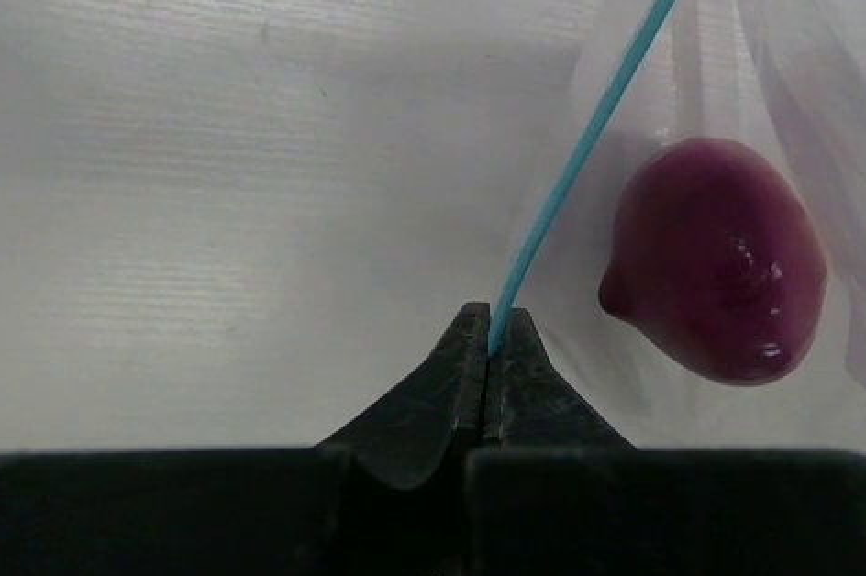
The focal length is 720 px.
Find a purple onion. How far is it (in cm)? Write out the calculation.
Pixel: (720, 261)
Endpoints: (624, 192), (815, 328)
Span in pixels = √((815 - 624)² + (328 - 192)²) = 234 px
True span ≈ 6.7 cm
Distance = focal length × true span / span in pixels = 720 × 6.7 / 234 = 20.6 cm
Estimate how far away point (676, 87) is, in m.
0.255
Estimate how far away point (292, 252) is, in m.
0.247
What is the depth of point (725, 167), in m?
0.200
